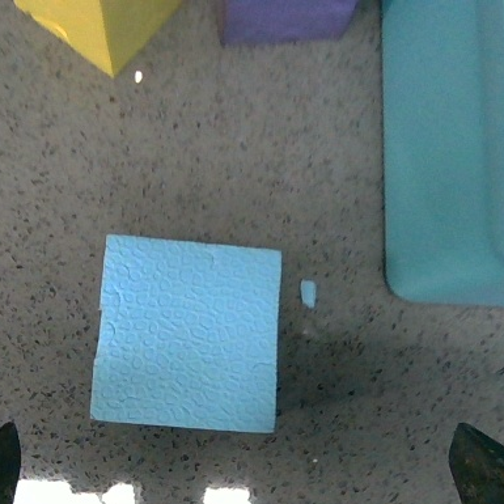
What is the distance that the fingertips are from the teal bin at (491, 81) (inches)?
4.8
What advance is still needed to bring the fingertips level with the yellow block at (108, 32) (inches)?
6.4
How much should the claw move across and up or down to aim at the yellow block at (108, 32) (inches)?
left: 1.5, up: 2.6
